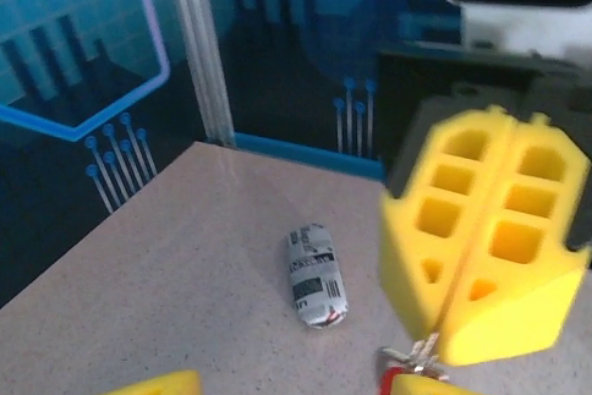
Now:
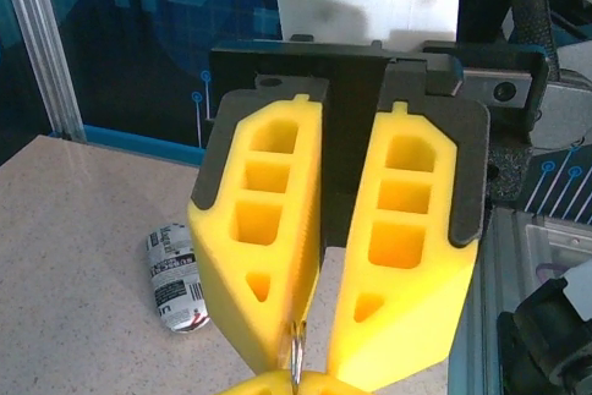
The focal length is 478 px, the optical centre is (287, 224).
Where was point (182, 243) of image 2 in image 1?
[320, 243]
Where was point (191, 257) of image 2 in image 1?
[329, 256]
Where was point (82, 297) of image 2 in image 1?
[228, 287]
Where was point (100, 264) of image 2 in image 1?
[245, 259]
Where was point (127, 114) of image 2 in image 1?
[273, 121]
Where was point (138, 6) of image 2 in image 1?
[288, 20]
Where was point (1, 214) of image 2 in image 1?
[164, 210]
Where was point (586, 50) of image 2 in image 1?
out of view
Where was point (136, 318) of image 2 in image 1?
[274, 310]
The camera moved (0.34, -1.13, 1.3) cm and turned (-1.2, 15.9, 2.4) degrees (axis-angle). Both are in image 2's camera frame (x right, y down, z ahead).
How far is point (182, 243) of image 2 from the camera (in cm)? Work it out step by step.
In image 1: (320, 243)
Lens distortion: small
With the camera's turn undone = (320, 243) rotated by (1.2, -15.9, -2.4) degrees = (186, 235)
Parallax in y = 235 - 243 = -8 px, too small to triangulate
Depth by eye ≈ 59.1 cm
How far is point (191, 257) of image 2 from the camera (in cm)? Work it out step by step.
In image 1: (329, 256)
Lens distortion: small
With the camera's turn undone = (329, 256) rotated by (1.2, -15.9, -2.4) degrees = (196, 247)
Parallax in y = 247 - 257 = -10 px
Pixels from centre = 247 - 224 = 23 px
Depth = (focal length · move down - pixels from centre · move ahead) / parallax = (478 · (-1.13) - 23 · 1.3) / (-10) = (-540.14 - 29.9) / (-10) = -570.04 / (-10) = 57.0 cm
